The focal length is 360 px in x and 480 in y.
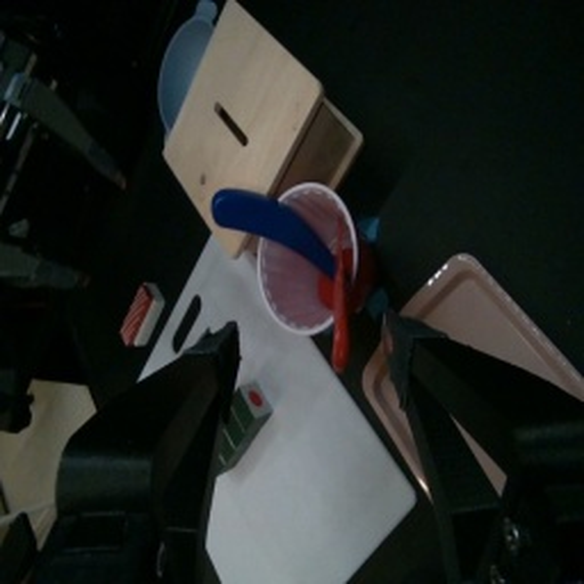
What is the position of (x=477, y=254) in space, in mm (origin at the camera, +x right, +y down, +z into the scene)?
(173, -25, 334)

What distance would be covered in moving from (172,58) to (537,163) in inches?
18.18

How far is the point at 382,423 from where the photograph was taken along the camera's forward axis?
372mm

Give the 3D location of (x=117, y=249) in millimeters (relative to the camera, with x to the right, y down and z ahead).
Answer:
(-307, -53, 620)

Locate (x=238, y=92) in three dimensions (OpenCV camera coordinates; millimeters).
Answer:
(-55, -146, 351)

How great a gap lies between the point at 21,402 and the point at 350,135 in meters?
0.798

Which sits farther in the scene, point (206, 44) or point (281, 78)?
point (206, 44)

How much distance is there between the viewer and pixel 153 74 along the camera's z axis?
0.591 metres

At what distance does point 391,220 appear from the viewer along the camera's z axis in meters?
0.379

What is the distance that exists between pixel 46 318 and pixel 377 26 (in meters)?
0.723

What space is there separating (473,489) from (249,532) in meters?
0.404

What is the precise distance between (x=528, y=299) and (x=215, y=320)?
36.2cm

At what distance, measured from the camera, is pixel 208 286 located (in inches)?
19.78

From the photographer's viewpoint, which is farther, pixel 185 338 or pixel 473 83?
pixel 185 338

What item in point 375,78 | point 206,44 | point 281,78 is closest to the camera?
point 281,78

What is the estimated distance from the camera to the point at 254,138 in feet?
1.116

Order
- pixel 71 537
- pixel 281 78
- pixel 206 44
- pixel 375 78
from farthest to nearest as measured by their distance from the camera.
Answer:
1. pixel 206 44
2. pixel 375 78
3. pixel 281 78
4. pixel 71 537

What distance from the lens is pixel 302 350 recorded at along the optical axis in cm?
42.0

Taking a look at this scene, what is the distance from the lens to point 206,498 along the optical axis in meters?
0.106

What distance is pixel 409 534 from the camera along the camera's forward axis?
35.1cm

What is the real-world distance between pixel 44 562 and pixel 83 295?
69.7cm

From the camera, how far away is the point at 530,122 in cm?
31.8
